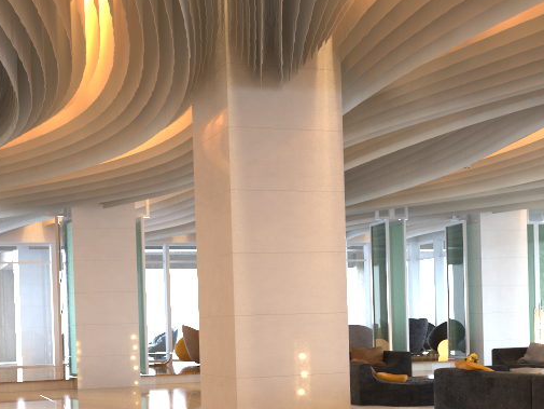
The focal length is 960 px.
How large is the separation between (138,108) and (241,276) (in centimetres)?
296

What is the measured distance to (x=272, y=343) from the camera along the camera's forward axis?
955 centimetres

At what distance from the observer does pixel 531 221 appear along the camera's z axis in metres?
22.9

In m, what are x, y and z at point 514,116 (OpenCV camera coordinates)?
(3.12, -1.12, 12.67)

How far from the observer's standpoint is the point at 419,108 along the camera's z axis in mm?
11429

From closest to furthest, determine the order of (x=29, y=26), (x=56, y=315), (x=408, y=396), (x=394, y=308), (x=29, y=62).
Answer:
(x=29, y=26) → (x=29, y=62) → (x=408, y=396) → (x=394, y=308) → (x=56, y=315)

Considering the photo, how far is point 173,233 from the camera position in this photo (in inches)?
969

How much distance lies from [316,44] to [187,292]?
18.2 meters

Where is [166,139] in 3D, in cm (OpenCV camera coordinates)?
(-156, -94, 1438)

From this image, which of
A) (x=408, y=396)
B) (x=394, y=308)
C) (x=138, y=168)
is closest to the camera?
(x=408, y=396)

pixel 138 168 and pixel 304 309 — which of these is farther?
pixel 138 168

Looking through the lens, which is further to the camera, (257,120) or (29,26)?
(257,120)

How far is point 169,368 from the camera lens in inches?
855

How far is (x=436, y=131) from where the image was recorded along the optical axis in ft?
41.3

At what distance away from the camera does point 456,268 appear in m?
22.4

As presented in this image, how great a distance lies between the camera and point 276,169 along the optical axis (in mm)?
9806

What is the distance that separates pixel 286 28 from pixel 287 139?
112 centimetres

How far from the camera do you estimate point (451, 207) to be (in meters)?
21.3

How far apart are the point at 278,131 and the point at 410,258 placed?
2044 centimetres

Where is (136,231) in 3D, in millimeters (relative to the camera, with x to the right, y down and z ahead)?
(-2790, 558, 19718)

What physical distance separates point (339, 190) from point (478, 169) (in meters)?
8.19

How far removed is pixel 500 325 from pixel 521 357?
4.97 metres

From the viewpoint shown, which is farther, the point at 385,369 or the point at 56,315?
the point at 56,315
